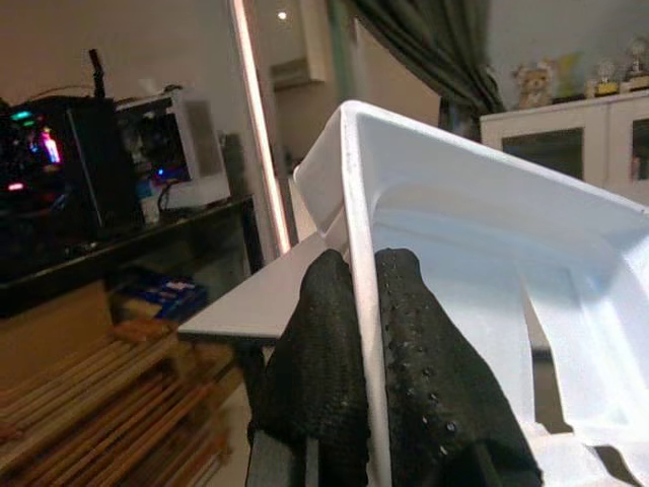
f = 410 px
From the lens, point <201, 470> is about 114.1 cm away.
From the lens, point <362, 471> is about 6.0 cm away.
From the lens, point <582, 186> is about 16.4 cm away.
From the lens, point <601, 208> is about 17.7 cm away.
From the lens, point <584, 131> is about 121.9 cm away.
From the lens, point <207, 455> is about 116.5 cm away.
